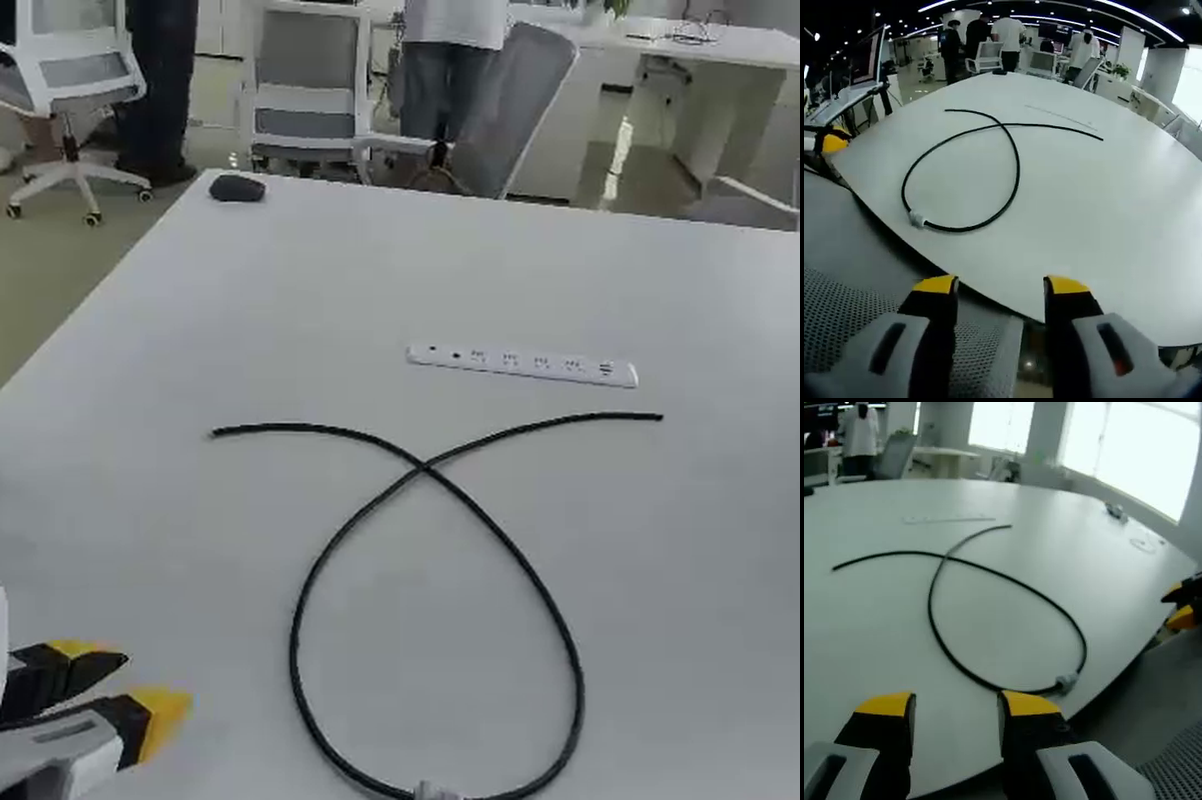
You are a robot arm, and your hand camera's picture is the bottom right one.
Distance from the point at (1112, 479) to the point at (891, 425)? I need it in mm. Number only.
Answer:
4448
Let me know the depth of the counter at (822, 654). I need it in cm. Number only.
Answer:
21.7
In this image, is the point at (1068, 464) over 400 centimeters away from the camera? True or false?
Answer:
False
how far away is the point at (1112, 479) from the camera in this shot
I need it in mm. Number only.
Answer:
2094
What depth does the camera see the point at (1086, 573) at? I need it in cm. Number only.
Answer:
57.0
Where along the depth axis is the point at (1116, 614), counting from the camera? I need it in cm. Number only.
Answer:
45.6
